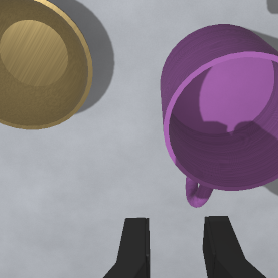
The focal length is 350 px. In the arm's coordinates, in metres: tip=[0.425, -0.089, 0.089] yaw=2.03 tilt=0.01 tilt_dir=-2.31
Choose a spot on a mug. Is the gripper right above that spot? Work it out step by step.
Mug: pixel (234, 110)
Going straight down, the gripper lands at: (168, 153)
Offset right in the image ≈ 0.057 m
Offset up in the image ≈ -0.005 m (measured parallel to the ground, though from here the point appears above the landing spot)
Image right, in the arm's axes = (cos(yaw), sin(yaw)) = (cos(2.03), sin(2.03)) = (-0.443, 0.896)
Image up, in the arm's axes = (-sin(yaw), cos(yaw)) = (-0.896, -0.443)
Move = offset right × image right + offset up × image up = 0.057 × (-0.443, 0.896) + (-0.005) × (-0.896, -0.443) = (-0.021, 0.053) m
Target = tip + move = (0.425, -0.089) + (-0.021, 0.053) = (0.404, -0.036) m
Distance to move = √((-0.021)² + 0.053²) = 0.057 m
Lined up (within 0.02 m)? 0.057 ≥ 0.02, so no
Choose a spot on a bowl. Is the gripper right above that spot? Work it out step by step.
Bowl: pixel (20, 59)
Going straight down, the gripper lands at: (168, 153)
Offset right in the image ≈ -0.107 m
Offset up in the image ≈ 0.039 m
Image right, in the arm's axes = (cos(yaw), sin(yaw)) = (cos(2.03), sin(2.03)) = (-0.443, 0.896)
Image up, in the arm's axes = (-sin(yaw), cos(yaw)) = (-0.896, -0.443)
Move = offset right × image right + offset up × image up = -0.107 × (-0.443, 0.896) + 0.039 × (-0.896, -0.443) = (0.012, -0.113) m
Target = tip + move = (0.425, -0.089) + (0.012, -0.113) = (0.437, -0.202) m
Distance to move = √(0.012² + (-0.113)²) = 0.114 m
Lined up (within 0.02 m)? 0.114 ≥ 0.02, so no
